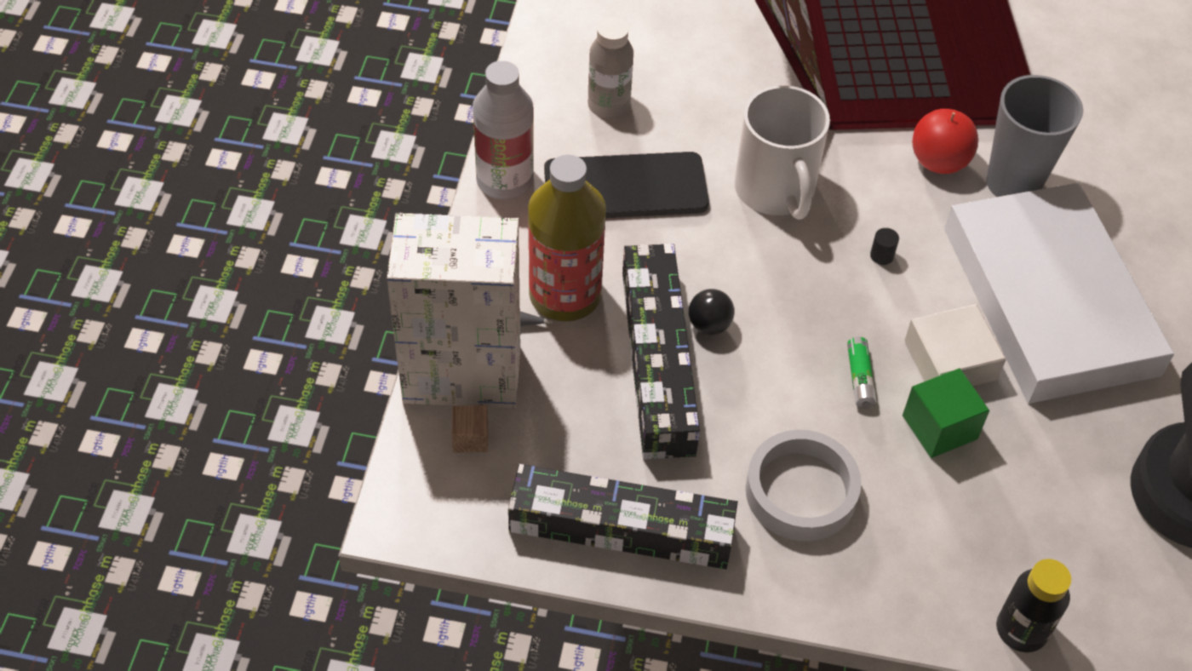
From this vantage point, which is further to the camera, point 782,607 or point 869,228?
point 869,228

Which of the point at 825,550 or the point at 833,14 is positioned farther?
the point at 833,14

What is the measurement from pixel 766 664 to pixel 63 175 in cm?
140.2

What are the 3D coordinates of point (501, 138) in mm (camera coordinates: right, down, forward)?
(-86, -180, 1486)

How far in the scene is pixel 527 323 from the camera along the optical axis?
146.1 centimetres

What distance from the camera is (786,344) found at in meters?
1.468

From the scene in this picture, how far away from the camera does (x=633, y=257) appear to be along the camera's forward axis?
1467mm

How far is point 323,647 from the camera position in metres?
2.223

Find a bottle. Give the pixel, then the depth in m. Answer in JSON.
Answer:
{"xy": [1034, 606], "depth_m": 1.247}

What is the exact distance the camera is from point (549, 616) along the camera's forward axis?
2260 mm

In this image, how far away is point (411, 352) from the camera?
1.354 metres

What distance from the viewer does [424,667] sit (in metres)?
2.211

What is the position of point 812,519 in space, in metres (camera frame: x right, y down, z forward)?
(0.178, 0.150, 1.337)

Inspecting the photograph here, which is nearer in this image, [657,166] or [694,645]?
[657,166]

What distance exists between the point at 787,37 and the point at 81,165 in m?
1.573

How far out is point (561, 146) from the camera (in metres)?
1.598

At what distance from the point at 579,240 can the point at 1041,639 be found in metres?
0.495

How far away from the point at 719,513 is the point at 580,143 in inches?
17.75
